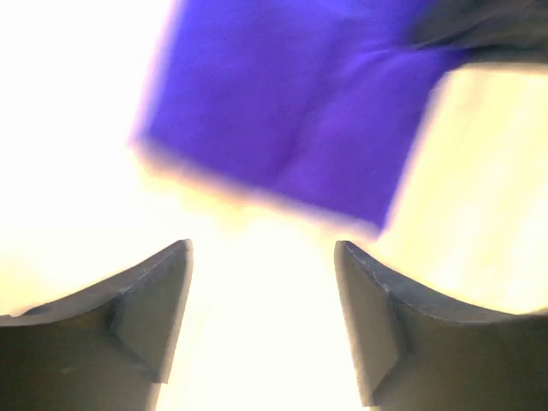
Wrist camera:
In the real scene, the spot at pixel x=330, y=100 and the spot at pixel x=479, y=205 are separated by 15.9 centimeters, point to point.
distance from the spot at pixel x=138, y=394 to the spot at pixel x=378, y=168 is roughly 18.6 centimeters
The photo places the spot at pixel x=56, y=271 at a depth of 23.0 centimeters.
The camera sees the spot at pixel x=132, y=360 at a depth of 11.0 centimeters.
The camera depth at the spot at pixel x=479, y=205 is 27.4 centimeters.
